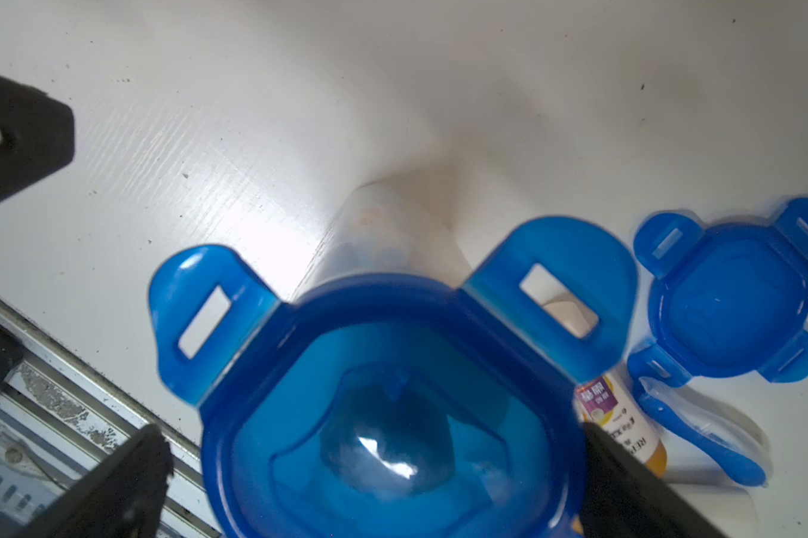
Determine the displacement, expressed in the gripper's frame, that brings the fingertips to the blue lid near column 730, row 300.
right by 20.9 cm / down by 5.4 cm / forward by 12.6 cm
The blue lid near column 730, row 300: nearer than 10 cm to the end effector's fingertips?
nope
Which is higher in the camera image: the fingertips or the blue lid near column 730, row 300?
the blue lid near column 730, row 300
